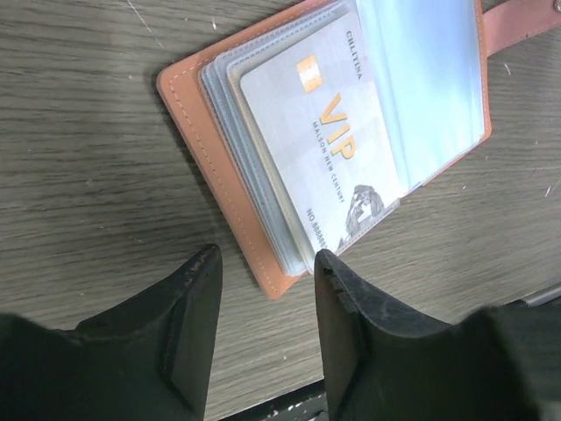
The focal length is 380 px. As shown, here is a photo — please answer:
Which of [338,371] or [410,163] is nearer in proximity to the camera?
[338,371]

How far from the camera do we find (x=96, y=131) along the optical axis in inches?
4.59

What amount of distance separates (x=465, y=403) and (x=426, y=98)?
0.521 ft

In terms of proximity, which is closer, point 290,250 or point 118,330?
point 118,330

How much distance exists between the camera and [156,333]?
0.235 ft

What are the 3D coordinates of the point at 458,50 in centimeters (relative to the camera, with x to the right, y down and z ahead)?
(8.3, -7.5, 17.9)

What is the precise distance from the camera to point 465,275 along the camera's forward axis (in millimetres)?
266

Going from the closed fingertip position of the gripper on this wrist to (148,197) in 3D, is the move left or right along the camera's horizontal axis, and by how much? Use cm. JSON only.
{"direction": "left", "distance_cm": 4.0}

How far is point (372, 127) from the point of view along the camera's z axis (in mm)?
159

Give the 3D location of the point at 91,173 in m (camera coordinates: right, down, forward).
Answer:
(-0.060, -0.012, 0.119)

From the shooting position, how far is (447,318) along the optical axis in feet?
0.887

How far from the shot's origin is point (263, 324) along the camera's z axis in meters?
0.179

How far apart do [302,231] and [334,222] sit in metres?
0.016

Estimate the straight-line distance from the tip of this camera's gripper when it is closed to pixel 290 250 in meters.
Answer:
0.014

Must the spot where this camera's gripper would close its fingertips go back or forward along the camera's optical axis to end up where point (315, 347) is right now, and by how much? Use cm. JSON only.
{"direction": "forward", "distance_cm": 5.5}

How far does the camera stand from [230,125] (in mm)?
130

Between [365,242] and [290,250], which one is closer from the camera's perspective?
[290,250]

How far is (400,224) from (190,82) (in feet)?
0.453

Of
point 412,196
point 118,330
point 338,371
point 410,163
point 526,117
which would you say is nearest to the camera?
point 118,330

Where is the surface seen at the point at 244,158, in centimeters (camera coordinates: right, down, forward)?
(-1.3, -1.9, 13.6)

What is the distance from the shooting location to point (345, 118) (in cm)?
14.9

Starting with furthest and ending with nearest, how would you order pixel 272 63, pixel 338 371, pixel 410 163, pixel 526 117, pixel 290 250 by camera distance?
pixel 526 117, pixel 410 163, pixel 290 250, pixel 272 63, pixel 338 371

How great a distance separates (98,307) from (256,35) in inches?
4.32

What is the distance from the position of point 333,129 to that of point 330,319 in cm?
7.2

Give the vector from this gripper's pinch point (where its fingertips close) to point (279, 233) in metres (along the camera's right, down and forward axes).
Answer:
(0.005, -0.009, 0.004)

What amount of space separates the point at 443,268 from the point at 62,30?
236 millimetres

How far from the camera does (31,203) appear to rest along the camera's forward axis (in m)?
0.113
